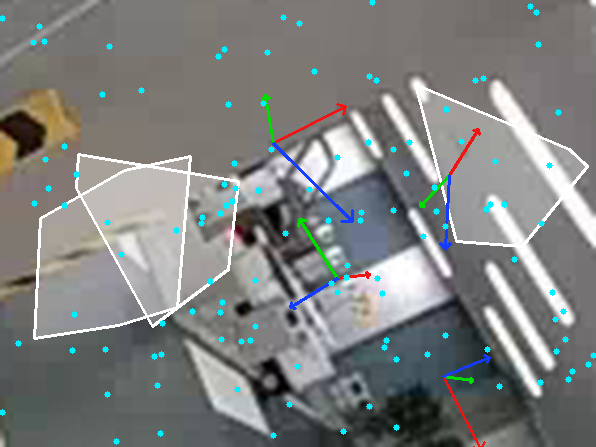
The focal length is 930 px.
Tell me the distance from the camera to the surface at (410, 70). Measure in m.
2.75
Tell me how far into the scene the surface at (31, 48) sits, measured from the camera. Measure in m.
2.18
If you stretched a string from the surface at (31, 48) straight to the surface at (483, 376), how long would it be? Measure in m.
13.40
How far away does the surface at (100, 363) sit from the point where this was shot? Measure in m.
4.38
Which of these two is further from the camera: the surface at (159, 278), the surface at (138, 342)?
surface at (159, 278)
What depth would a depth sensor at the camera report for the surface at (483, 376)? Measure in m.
14.90
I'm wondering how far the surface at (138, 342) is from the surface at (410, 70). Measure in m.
3.09
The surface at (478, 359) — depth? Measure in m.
14.93
